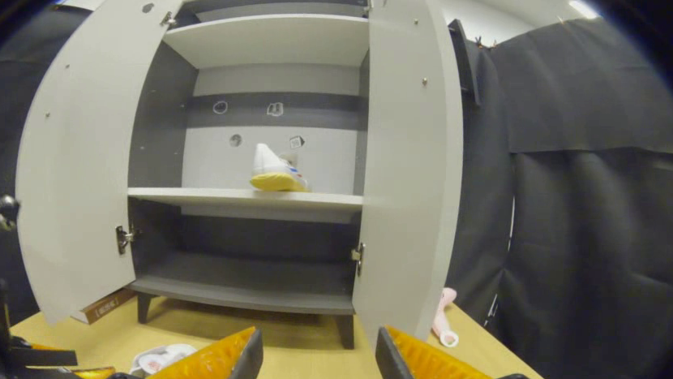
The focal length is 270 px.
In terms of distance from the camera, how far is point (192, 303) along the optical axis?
50.9 centimetres

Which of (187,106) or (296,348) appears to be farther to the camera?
(187,106)

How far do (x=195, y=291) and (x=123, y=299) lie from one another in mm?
304

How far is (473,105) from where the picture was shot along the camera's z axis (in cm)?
96.3

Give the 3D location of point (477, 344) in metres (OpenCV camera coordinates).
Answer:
(0.353, 0.396, 0.450)

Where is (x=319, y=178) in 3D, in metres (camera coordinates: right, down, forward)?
(-0.043, -0.032, 0.685)

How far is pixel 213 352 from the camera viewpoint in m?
0.092

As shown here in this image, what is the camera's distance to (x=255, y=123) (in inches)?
26.60

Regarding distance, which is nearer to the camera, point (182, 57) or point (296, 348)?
point (296, 348)

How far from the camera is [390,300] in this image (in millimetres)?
239

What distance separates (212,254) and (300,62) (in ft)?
2.166

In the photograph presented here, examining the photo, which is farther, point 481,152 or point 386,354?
point 481,152

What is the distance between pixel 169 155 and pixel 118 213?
0.256 m

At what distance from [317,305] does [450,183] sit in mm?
320

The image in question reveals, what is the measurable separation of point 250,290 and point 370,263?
9.32 inches

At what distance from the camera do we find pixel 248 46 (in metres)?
0.564

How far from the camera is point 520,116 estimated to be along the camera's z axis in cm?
87.4

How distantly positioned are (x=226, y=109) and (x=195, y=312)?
0.614m

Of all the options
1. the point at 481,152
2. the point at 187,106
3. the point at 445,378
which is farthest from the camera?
the point at 481,152

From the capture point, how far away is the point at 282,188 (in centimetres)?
40.4

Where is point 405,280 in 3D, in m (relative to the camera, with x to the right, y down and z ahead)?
(0.064, 0.090, 0.215)

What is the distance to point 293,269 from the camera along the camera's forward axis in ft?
1.819

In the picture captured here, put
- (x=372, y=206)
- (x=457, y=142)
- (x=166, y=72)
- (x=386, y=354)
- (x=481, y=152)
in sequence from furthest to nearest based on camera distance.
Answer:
(x=481, y=152) > (x=166, y=72) > (x=372, y=206) > (x=457, y=142) > (x=386, y=354)
